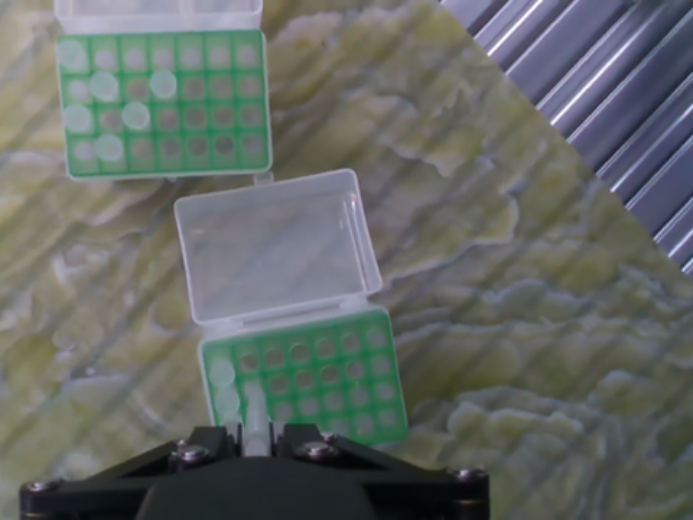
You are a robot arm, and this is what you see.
<question>the grid near (x=165, y=93), width</question>
<answer>83 millimetres</answer>
<question>At what distance from the camera does the grid near (x=165, y=93) appear?</question>
<answer>380 millimetres</answer>
<question>How long do you think the grid near (x=165, y=93) is?</question>
<answer>120 millimetres</answer>
